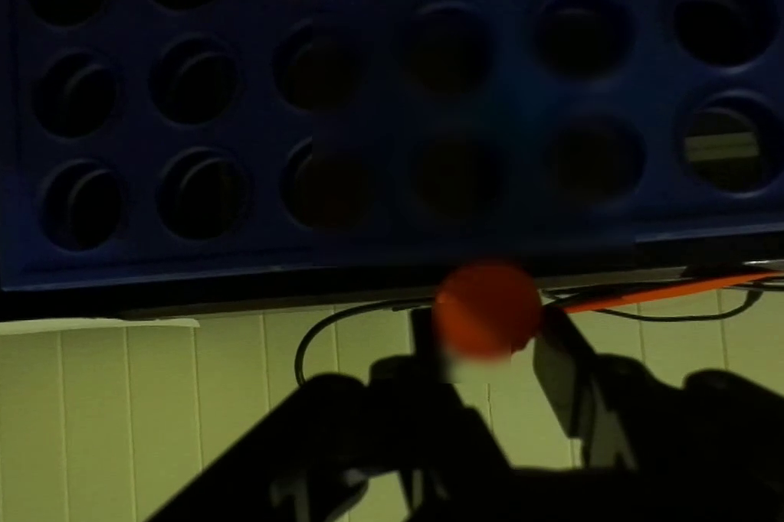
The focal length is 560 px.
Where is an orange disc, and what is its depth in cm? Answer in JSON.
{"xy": [487, 301], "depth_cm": 15.3}
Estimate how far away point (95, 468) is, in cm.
65.6
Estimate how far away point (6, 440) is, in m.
0.671
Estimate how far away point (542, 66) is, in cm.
14.3
